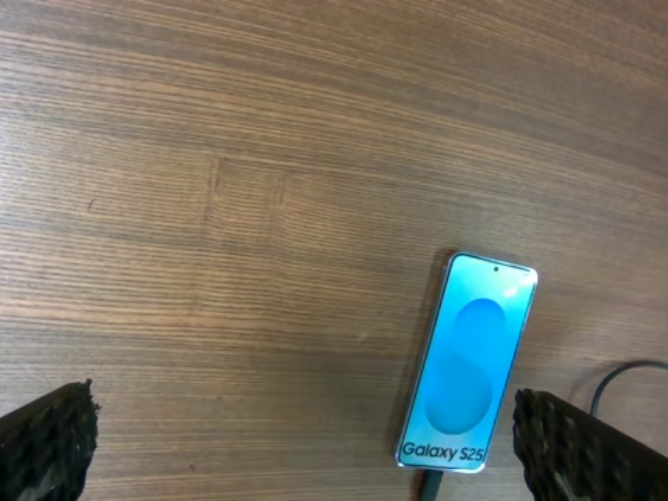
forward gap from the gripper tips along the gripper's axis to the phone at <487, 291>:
18 centimetres
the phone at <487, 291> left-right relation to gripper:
Right
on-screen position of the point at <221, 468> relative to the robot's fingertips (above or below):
Below
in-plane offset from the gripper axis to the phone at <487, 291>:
11 centimetres right, 8 centimetres down
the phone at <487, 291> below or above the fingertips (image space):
Above
